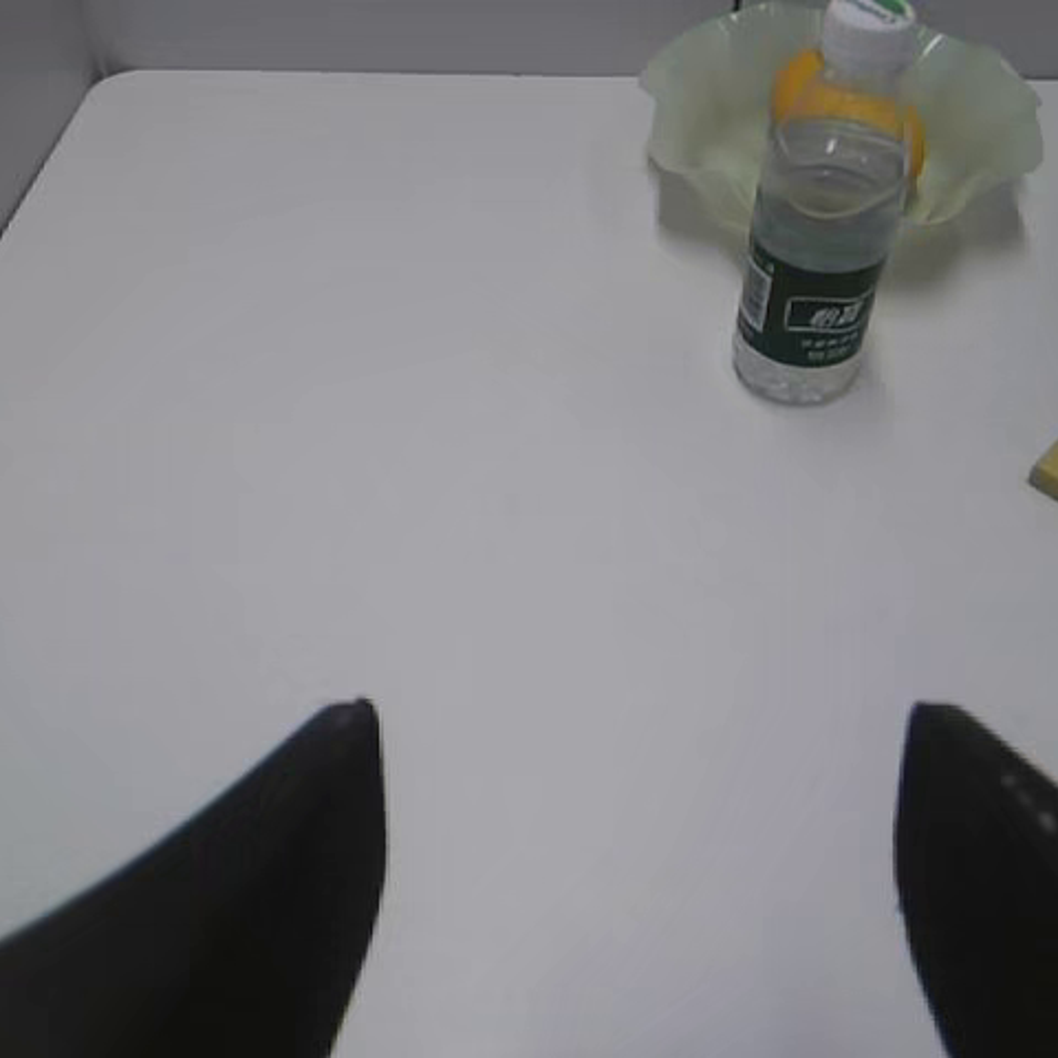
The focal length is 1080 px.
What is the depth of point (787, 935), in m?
0.341
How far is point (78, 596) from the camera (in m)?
0.421
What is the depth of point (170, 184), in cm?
60.5
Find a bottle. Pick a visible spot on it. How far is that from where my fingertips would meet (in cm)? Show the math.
Where the fingertips would meet: at (632, 775), depth ≈ 12.0 cm
Bottle: at (829, 199), depth ≈ 42.3 cm
Forward = object depth − fingertip depth = 42.3 − 12.0 = 30.3 cm
Right of the fingertips ≈ 8.2 cm
Down from the fingertips ≈ -14.5 cm
Total distance = √(forward² + right² + down²) = √(30.3² + 8.2² + (-14.5)²) = 34.6 cm
